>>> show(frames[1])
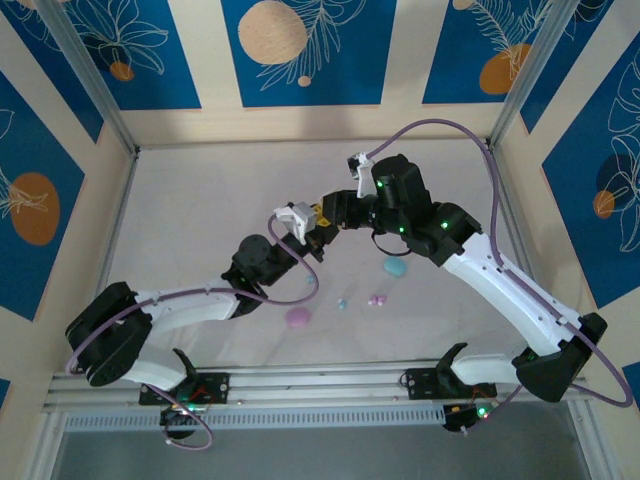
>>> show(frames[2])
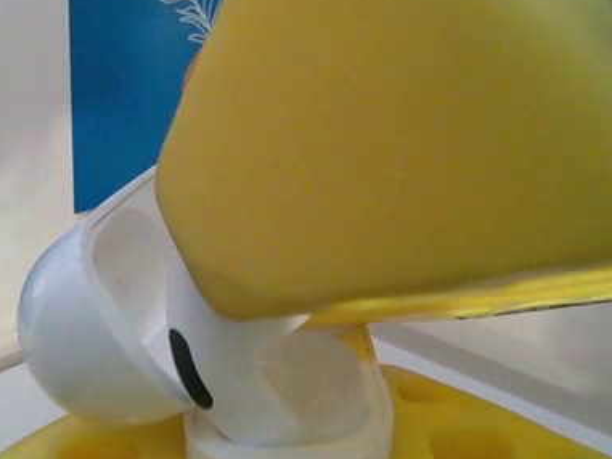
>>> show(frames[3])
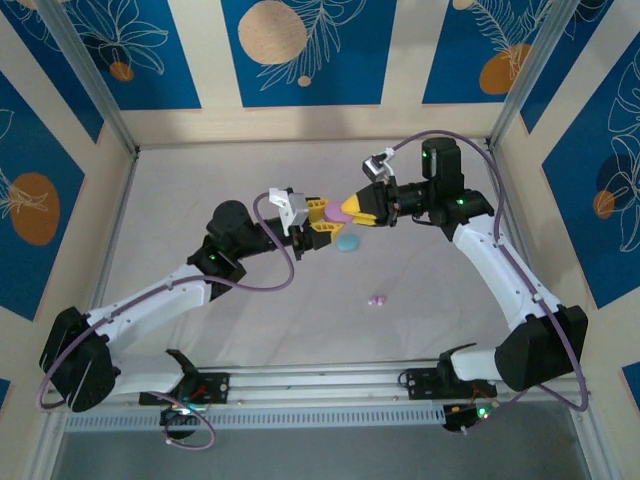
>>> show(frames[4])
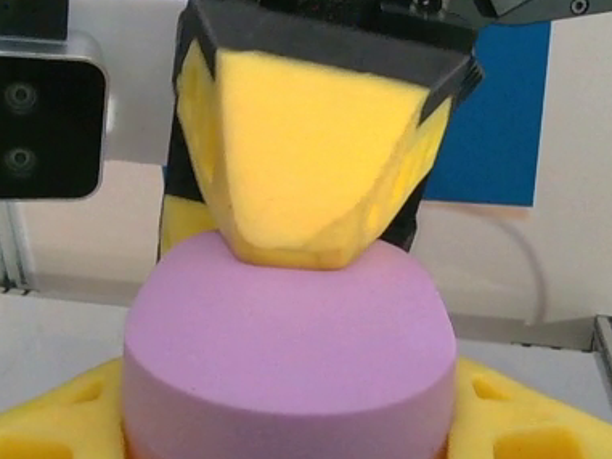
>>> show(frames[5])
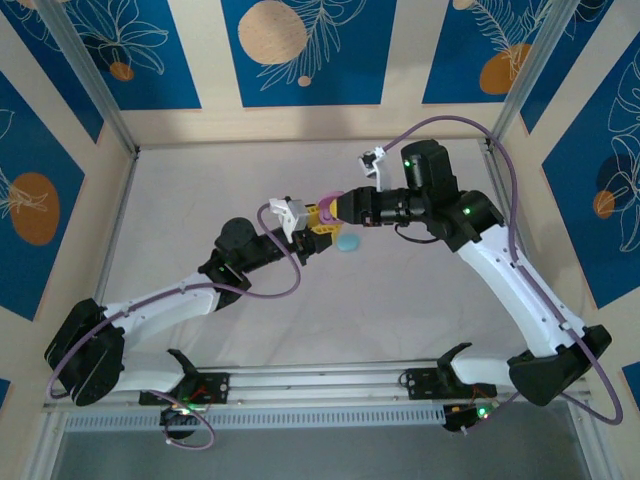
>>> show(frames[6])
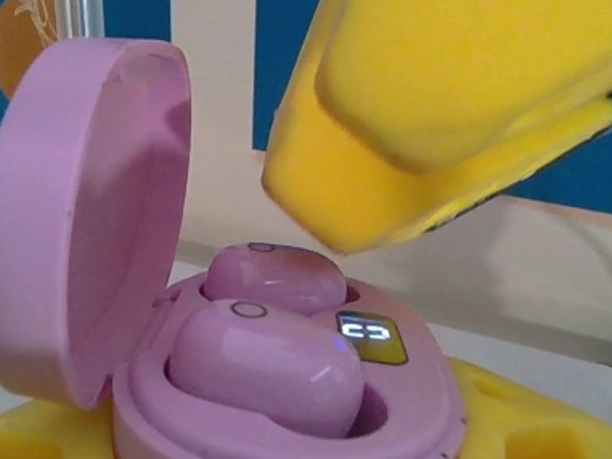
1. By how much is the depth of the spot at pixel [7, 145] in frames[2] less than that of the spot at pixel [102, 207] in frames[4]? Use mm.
224
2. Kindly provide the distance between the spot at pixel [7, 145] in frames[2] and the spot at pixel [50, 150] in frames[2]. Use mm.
45
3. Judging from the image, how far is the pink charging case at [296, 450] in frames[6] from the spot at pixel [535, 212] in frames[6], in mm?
644
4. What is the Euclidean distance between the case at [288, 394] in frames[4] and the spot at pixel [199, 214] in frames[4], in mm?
95
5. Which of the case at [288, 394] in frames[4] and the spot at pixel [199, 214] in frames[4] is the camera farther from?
spot at pixel [199, 214] in frames[4]
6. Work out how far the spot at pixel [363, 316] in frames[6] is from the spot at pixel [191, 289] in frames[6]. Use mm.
23
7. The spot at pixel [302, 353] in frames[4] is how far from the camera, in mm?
71
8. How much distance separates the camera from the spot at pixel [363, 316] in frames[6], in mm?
83
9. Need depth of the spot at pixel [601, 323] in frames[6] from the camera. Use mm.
677
